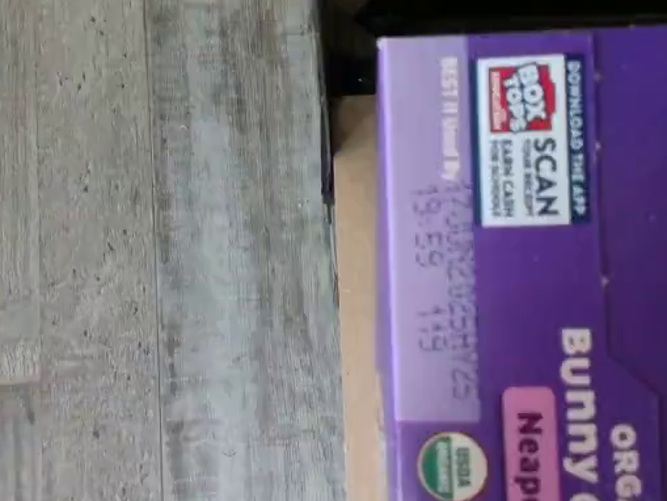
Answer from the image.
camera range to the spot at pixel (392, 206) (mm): 116
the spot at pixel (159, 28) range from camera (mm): 403
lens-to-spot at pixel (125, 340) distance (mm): 385
